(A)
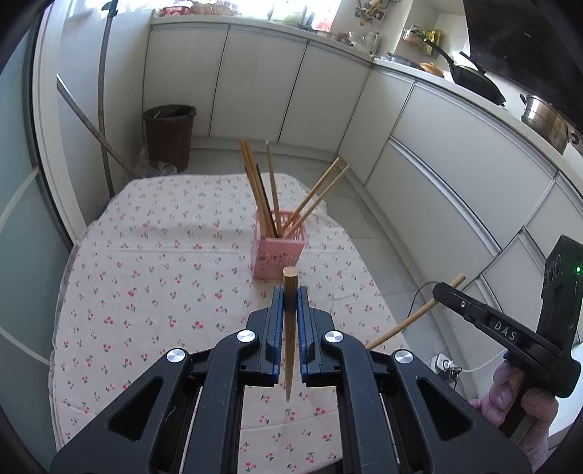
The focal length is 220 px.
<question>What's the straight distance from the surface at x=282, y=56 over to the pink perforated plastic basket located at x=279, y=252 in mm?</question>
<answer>1080</answer>
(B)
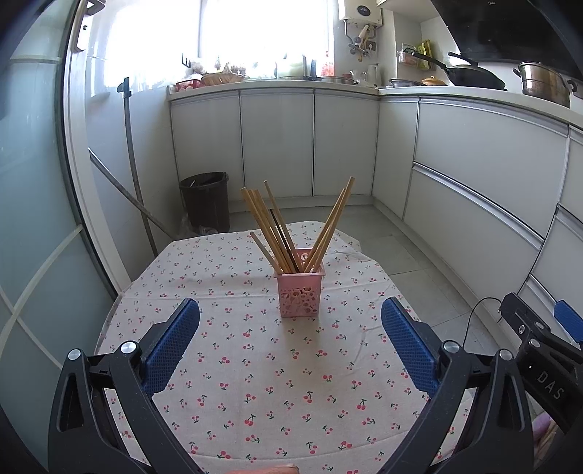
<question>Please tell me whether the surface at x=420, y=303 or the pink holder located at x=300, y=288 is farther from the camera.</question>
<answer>surface at x=420, y=303</answer>
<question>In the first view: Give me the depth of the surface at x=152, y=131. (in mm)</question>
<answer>759</answer>
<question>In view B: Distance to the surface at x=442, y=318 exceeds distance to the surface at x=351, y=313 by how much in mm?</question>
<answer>252</answer>
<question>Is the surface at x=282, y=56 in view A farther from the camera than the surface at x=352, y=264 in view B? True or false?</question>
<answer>True.</answer>
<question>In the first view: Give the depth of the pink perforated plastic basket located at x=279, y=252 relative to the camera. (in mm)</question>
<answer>345</answer>
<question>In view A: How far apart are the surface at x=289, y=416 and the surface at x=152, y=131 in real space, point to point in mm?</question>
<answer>1063</answer>
